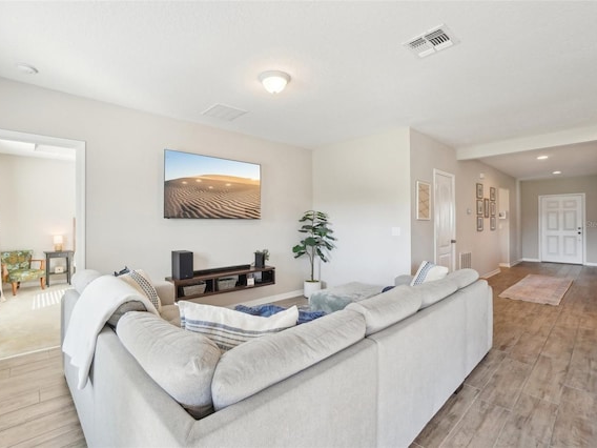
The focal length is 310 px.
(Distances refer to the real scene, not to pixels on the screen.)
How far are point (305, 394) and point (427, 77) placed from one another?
2.74m

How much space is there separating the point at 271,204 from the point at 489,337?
123 inches

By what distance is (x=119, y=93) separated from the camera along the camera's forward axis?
2.88 m

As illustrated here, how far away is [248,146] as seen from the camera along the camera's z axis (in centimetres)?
438

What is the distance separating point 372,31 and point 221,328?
2050 mm

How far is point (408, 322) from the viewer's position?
1661 millimetres

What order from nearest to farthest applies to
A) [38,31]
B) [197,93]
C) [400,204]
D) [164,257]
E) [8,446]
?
1. [8,446]
2. [38,31]
3. [197,93]
4. [164,257]
5. [400,204]

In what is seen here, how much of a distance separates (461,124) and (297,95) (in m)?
2.35

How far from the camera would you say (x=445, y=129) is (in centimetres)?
426

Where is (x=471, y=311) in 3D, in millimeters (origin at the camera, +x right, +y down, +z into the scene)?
(1298, 661, 2355)

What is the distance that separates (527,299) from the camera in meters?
4.78

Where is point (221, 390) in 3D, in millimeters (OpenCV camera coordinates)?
(-227, 488, 887)

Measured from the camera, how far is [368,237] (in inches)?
182

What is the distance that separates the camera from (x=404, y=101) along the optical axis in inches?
128

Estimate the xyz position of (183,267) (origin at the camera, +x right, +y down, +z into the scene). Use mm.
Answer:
(-1313, 496, 3432)

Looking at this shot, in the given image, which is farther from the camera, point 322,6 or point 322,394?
point 322,6

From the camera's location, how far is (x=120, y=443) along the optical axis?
105 centimetres

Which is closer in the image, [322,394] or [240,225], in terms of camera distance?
[322,394]

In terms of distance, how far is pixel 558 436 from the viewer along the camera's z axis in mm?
1794

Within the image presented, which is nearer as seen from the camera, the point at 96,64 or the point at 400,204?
the point at 96,64

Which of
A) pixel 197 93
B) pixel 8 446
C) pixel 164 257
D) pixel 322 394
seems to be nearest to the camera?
pixel 322 394

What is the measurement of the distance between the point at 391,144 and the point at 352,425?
3753 mm

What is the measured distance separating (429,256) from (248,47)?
12.3 feet
